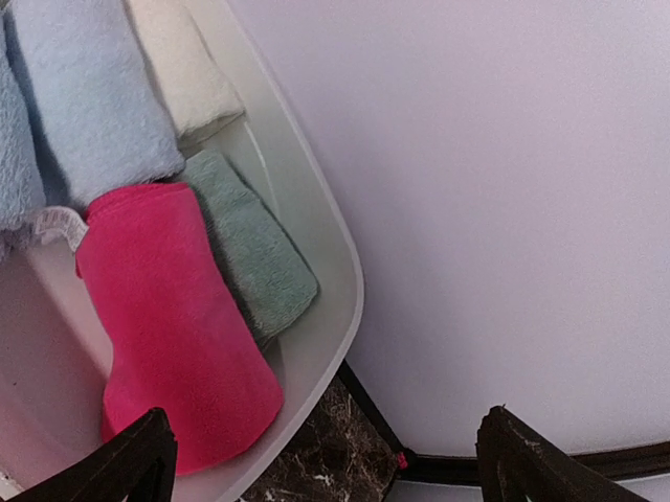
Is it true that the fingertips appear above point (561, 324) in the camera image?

No

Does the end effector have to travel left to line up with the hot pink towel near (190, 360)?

Yes

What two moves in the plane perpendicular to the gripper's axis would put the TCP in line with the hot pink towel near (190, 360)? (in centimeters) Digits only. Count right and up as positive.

(-6.8, -3.3)

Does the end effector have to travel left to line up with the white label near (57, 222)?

Yes

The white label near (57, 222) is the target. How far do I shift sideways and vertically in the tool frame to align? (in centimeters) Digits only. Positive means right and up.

(-14.3, 3.5)

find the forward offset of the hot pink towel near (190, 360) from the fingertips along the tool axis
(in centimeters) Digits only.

6.4

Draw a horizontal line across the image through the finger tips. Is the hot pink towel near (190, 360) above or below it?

Above

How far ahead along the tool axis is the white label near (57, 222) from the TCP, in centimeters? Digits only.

8.2

